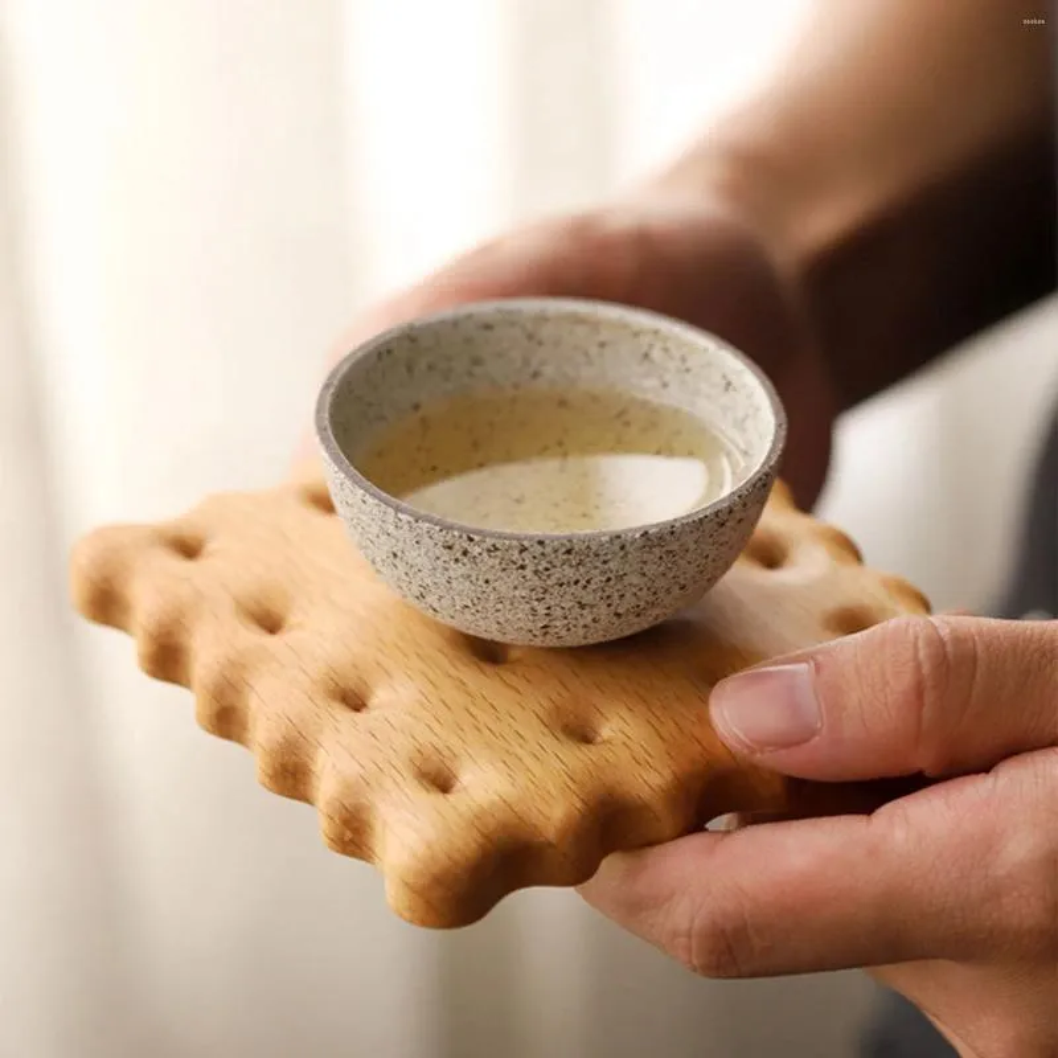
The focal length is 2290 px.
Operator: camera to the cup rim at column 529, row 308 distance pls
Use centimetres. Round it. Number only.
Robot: 38
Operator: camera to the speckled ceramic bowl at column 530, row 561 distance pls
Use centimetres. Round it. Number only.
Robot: 33
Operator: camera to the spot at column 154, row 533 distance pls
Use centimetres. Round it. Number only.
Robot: 38
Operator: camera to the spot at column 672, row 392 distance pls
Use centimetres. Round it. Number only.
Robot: 38
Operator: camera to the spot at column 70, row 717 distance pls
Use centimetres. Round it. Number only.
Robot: 48
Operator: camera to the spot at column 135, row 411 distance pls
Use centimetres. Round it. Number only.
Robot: 51
